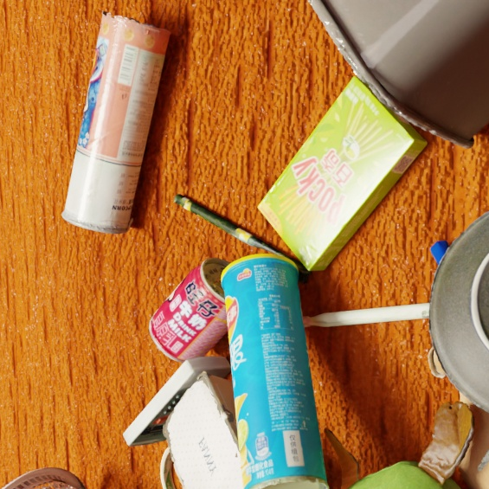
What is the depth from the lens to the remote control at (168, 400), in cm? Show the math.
Edge pixels: (218, 356), (130, 446)
Real size across the view ≈ 12.9 cm
Size in the image = √((218 − 130)² + (446 − 356)²) = 126 px
Focal length ≈ 790 px
Depth = focal length × real size ÷ size in the image = 790 × 12.9 ÷ 126 = 80.9 cm
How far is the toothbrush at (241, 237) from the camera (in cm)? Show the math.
Edge pixels: (175, 195), (307, 276)
Real size across the view ≈ 15.3 cm
Size in the image = √((307 − 175)² + (276 − 195)²) = 155 px
Depth = focal length × real size ÷ size in the image = 790 × 15.3 ÷ 155 = 78.0 cm
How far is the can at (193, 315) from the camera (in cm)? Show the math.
Edge pixels: (227, 262), (153, 341)
Real size across the view ≈ 10.7 cm
Size in the image = √((227 − 153)² + (341 − 262)²) = 108 px
Depth = focal length × real size ÷ size in the image = 790 × 10.7 ÷ 108 = 78.3 cm
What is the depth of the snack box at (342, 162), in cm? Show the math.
Edge pixels: (393, 113), (286, 245)
Real size across the view ≈ 15.1 cm
Size in the image = √((393 − 286)² + (245 − 113)²) = 170 px
Depth = focal length × real size ÷ size in the image = 790 × 15.1 ÷ 170 = 70.2 cm
